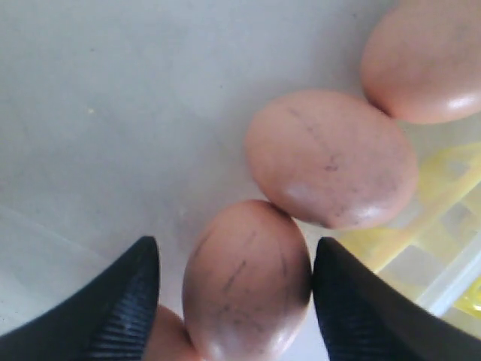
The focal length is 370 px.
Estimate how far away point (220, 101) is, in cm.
13.3
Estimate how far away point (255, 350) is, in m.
0.10
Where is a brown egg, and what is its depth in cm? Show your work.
Position in the image: (248, 276)
Endpoints: (184, 280), (310, 280)
Apparent span = 310 - 184 = 126 px
Physical span ~ 3.8 cm
Distance from the camera = focal length * physical span / apparent span = 370 * 3.8 / 126 = 11.2 cm
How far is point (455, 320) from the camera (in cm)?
15.5
